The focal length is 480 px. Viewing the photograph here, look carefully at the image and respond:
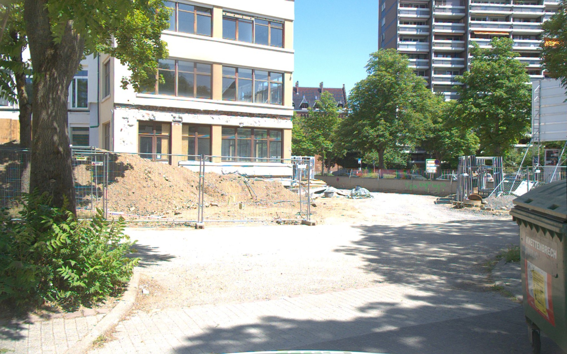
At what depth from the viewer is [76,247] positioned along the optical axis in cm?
534

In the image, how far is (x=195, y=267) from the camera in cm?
800

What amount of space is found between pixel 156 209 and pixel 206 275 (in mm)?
10848

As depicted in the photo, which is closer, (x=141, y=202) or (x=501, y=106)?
(x=141, y=202)

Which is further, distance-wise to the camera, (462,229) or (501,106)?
(501,106)

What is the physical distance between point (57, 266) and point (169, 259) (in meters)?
3.44

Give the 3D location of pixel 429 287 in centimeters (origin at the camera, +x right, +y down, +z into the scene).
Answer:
(201, 154, 679)

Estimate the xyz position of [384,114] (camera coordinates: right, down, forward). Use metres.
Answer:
(9.20, -5.46, 45.62)

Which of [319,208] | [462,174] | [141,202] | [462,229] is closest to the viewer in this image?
[462,229]

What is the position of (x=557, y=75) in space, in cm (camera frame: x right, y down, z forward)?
(591, -206, 1047)

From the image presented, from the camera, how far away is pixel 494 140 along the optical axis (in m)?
35.9

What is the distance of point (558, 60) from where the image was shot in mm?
10296

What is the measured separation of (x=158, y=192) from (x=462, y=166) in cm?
1567

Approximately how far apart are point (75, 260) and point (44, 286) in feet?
1.32

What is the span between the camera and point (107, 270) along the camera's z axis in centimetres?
554

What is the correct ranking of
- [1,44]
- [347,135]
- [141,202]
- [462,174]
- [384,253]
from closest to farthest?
[1,44] < [384,253] < [141,202] < [462,174] < [347,135]

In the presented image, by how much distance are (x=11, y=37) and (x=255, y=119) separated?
30.5m

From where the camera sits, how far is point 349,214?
18.8 meters

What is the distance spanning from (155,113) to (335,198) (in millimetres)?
13165

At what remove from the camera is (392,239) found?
1179 cm

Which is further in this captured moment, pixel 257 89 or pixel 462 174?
pixel 257 89

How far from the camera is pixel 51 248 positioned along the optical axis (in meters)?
5.09

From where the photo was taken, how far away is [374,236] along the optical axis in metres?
12.4
